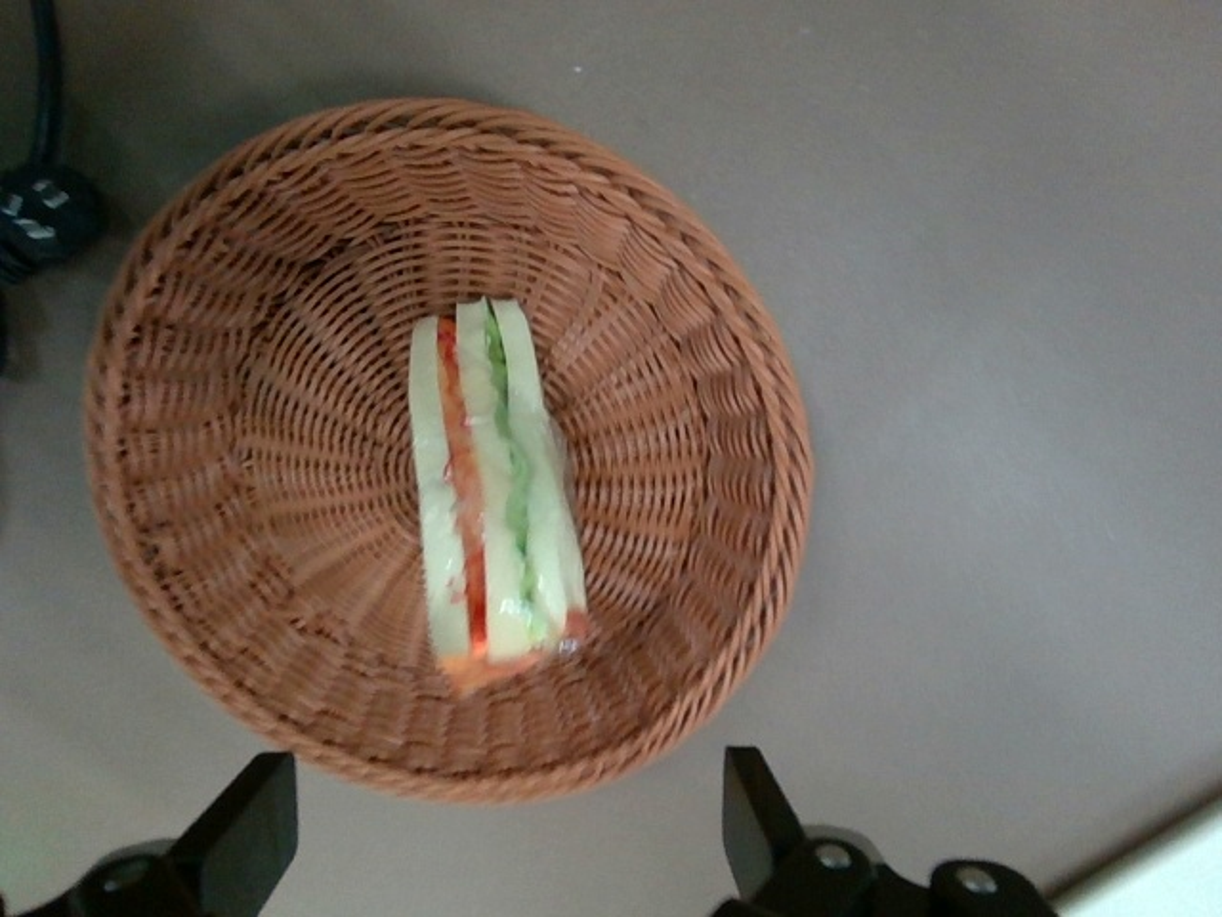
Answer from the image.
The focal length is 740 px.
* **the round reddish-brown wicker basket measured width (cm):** 29
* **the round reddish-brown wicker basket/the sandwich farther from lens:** round reddish-brown wicker basket
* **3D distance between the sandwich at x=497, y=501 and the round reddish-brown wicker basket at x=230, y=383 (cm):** 14
